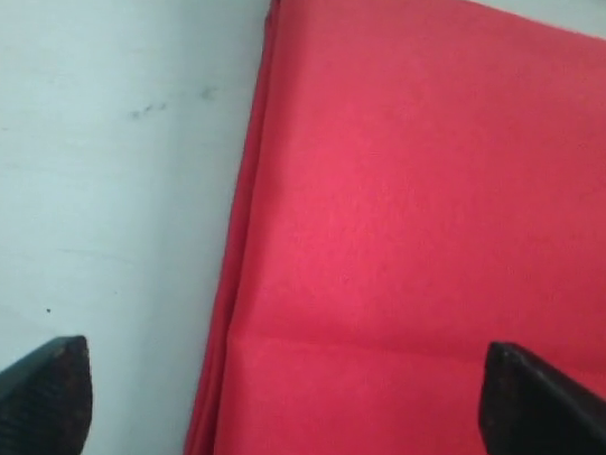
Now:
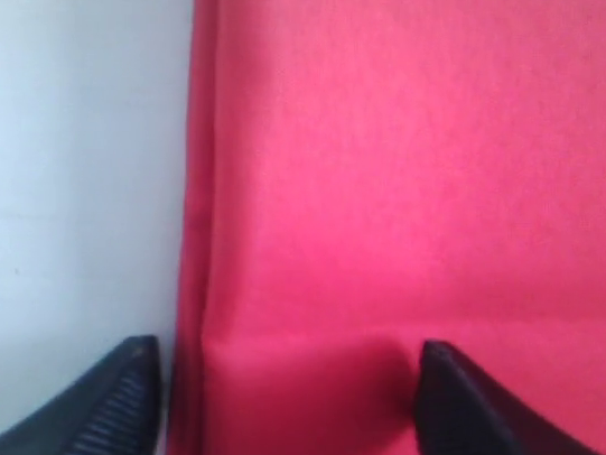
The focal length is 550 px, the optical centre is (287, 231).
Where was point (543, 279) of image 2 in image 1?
[443, 333]
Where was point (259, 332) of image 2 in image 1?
[264, 345]
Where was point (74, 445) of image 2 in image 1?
on the gripper
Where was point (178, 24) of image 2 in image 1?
[233, 165]
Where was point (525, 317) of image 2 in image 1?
[432, 357]
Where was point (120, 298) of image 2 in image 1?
[181, 320]
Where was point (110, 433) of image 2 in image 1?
on the gripper
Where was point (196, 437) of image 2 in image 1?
[219, 410]
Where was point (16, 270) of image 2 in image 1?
[123, 297]
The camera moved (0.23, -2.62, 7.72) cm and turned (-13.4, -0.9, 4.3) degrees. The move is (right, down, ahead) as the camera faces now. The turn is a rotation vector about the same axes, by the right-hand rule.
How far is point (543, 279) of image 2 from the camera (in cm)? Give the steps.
In image 1: (443, 333)
Lens distortion: small
With the camera's turn undone = (443, 333) rotated by (13.4, 0.9, -4.3) degrees = (453, 191)
Disparity in x = 453 - 543 = -90 px
Pixels from centre = 453 - 287 = 166 px
Depth = (focal length × move right - pixels from centre × move ahead) / disparity = (550 × 0.23 - 166 × 7.72) / (-90) = (126.5 - 1281.52) / (-90) = -1155.02 / (-90) = 12.8 cm
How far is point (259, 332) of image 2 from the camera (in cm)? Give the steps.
In image 1: (264, 345)
Lens distortion: small
With the camera's turn undone = (264, 345) rotated by (13.4, 0.9, -4.3) degrees = (277, 216)
Disparity in y = 216 - 332 = -116 px
Pixels from centre = 216 - 231 = -15 px
Depth = (focal length × move down - pixels from centre × move ahead) / disparity = (550 × (-2.62) - (-15) × 7.72) / (-116) = (-1441 - (-115.8)) / (-116) = -1325.2 / (-116) = 11.4 cm
